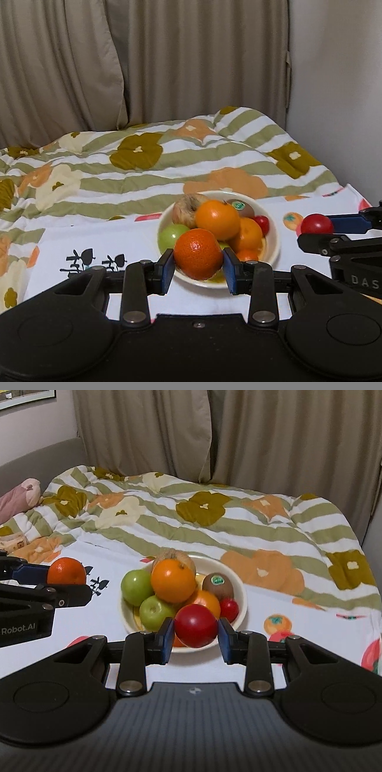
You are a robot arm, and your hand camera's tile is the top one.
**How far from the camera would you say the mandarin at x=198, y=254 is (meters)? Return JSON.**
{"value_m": 0.128}

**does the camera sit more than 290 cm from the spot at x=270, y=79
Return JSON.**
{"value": false}

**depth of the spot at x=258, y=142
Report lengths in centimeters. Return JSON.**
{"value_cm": 99.6}

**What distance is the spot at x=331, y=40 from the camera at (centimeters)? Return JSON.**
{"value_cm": 70.4}

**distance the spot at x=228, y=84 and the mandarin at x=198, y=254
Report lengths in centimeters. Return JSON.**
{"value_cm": 132.9}

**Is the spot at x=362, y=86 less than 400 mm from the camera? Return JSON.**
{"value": false}

